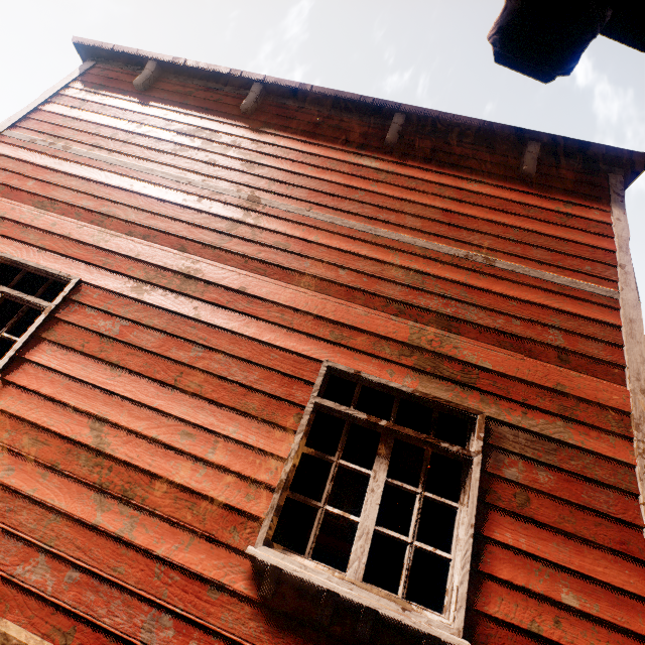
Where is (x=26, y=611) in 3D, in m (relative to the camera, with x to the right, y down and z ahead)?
(-1.89, 1.85, 2.06)

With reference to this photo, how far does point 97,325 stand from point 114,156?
99.2 inches

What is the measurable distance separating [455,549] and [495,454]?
761 millimetres

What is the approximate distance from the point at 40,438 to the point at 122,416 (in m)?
0.62

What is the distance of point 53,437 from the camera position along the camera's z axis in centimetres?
256

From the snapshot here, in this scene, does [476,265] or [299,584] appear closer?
[299,584]

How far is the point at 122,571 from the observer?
2160mm

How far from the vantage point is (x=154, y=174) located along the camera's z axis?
401cm

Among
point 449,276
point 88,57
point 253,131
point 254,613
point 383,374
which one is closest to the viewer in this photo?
point 254,613

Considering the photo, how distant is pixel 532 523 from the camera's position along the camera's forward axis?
2336 millimetres

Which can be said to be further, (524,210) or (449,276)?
(524,210)

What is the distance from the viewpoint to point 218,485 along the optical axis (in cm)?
241

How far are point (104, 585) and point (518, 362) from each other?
3.58 metres

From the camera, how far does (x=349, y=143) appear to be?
439cm

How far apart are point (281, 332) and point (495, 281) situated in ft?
7.39

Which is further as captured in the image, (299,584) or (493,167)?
(493,167)

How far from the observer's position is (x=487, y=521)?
233 cm

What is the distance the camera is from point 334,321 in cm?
309

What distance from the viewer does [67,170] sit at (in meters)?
4.03

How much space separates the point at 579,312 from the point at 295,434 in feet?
9.74

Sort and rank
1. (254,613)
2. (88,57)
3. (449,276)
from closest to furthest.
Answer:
(254,613), (449,276), (88,57)

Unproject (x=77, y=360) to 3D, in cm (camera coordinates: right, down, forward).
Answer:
(-218, 34, 287)

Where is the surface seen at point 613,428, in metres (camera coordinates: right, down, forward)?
(2.38, 0.87, 2.64)
